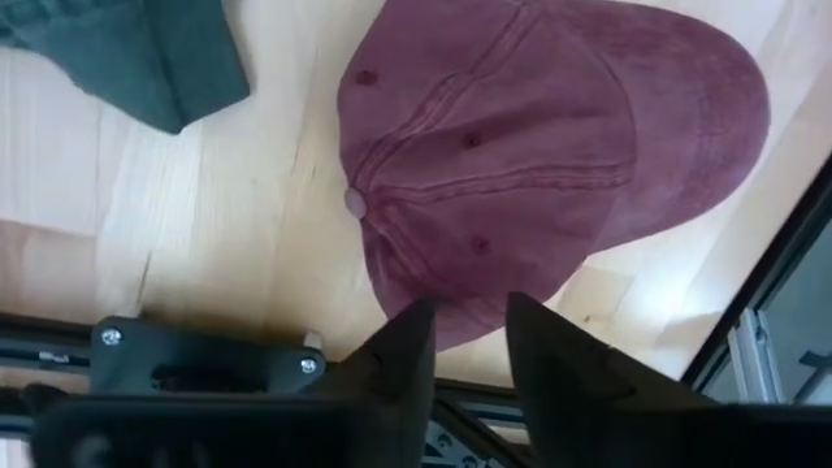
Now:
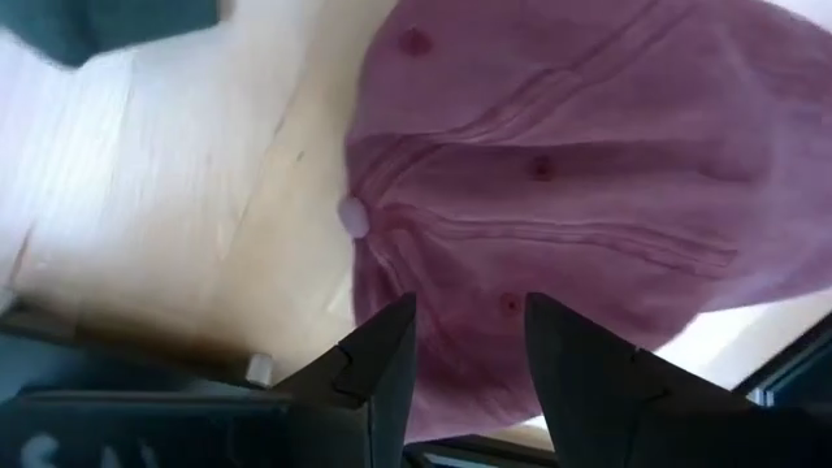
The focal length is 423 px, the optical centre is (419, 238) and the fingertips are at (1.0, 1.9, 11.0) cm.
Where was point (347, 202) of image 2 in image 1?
[349, 193]
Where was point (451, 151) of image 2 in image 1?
[411, 143]
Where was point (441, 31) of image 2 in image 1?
[383, 67]
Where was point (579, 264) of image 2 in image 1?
[517, 204]
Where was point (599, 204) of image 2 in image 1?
[515, 155]
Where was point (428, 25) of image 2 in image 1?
[373, 66]
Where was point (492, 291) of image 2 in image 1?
[463, 238]
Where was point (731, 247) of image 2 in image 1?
[610, 163]
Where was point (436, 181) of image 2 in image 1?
[402, 164]
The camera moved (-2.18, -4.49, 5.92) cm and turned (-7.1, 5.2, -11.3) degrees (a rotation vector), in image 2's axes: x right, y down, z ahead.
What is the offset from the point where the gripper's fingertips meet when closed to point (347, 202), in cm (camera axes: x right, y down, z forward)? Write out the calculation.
Match in image 1: (349, 193)
Lens distortion: small
Corrected for the turn = (349, 193) rotated by (7.1, -5.2, 11.3) degrees = (323, 121)
Disparity in y = 121 - 202 = -81 px
Pixels from centre = 121 - 238 = -117 px
Depth = (focal length × move down - pixels from centre × move ahead) / disparity = (423 × (-4.49) - (-117) × 5.92) / (-81) = (-1899.27 - (-692.64)) / (-81) = -1206.63 / (-81) = 14.9 cm
Right of the camera = (x - centre x) × depth / focal length = (347 - 419) × 14.9 / 423 = -2.5 cm
Down from the camera = (y - centre y) × depth / focal length = (202 - 238) × 14.9 / 423 = -1.3 cm
From the fingertips = (right, down, depth) - fingertips = (-2.5, -1.3, 14.9) - (1.0, 1.9, 11.0) = (-3.5, -3.2, 3.9) cm
If I closed now, would that point be between the fingertips? no
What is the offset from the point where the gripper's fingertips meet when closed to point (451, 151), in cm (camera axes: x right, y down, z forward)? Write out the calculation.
Match in image 1: (411, 143)
Lens distortion: small
Corrected for the turn = (411, 143) rotated by (7.1, -5.2, 11.3) degrees = (397, 82)
Disparity in y = 82 - 151 = -69 px
Pixels from centre = 82 - 238 = -156 px
Depth = (focal length × move down - pixels from centre × move ahead) / disparity = (423 × (-4.49) - (-156) × 5.92) / (-69) = (-1899.27 - (-923.52)) / (-69) = -975.75 / (-69) = 14.1 cm
Right of the camera = (x - centre x) × depth / focal length = (451 - 419) × 14.1 / 423 = 1.1 cm
Down from the camera = (y - centre y) × depth / focal length = (151 - 238) × 14.1 / 423 = -2.9 cm
From the fingertips = (right, down, depth) - fingertips = (1.1, -2.9, 14.1) - (1.0, 1.9, 11.0) = (0.1, -4.8, 3.1) cm
If I closed now, would that point be between the fingertips? no
